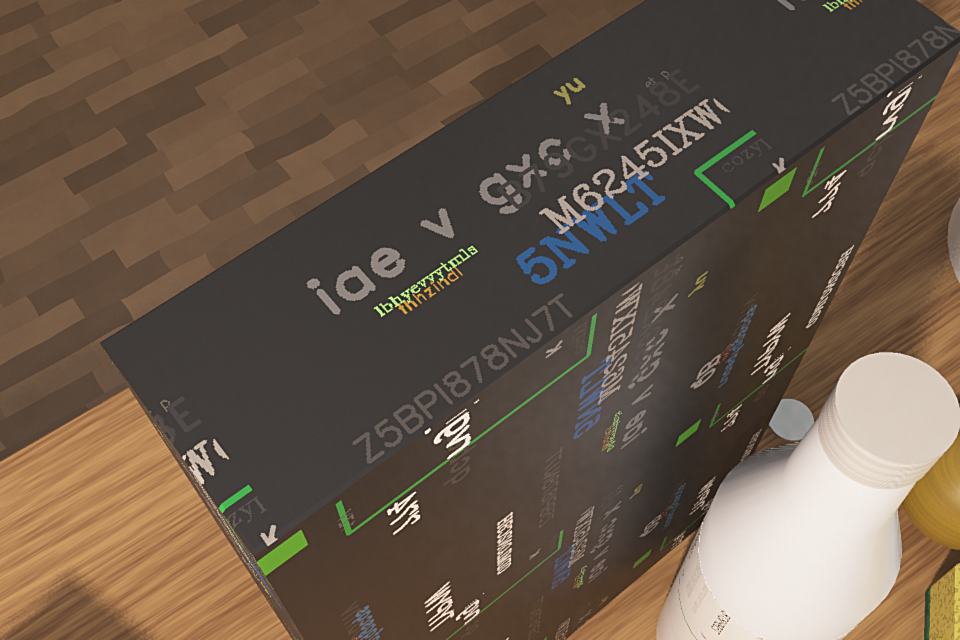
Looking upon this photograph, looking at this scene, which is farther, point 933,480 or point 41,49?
point 41,49

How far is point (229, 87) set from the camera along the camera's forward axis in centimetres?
142.3

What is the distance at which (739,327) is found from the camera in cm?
29.4

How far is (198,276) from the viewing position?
1279mm

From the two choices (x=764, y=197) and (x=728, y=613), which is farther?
(x=728, y=613)

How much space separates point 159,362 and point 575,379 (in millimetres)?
85

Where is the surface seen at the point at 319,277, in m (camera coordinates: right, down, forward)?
(-0.031, -0.008, 0.216)

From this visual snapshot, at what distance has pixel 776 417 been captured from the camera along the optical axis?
51.9 centimetres

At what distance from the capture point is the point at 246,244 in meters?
1.301

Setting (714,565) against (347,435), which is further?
(714,565)

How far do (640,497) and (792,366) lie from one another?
0.070 metres

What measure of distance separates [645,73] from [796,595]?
0.171 meters

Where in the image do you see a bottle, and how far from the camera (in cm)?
(816, 514), 30.2 cm

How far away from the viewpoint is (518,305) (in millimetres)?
212

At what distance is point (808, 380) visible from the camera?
530 millimetres

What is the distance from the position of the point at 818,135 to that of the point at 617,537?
0.195 metres

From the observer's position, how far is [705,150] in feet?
0.755

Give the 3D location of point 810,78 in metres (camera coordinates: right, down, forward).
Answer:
(0.072, -0.052, 0.240)
